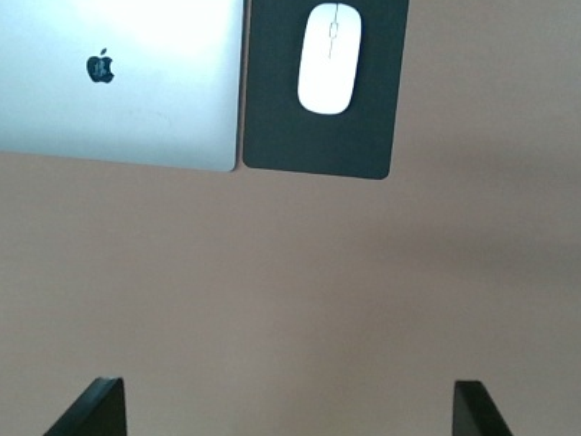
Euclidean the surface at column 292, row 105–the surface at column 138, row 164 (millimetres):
187
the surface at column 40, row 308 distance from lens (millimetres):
699
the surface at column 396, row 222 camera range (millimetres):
630
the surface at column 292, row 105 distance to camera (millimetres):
604
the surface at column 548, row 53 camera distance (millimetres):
566
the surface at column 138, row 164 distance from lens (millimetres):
638
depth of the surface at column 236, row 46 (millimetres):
586
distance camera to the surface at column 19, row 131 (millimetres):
639
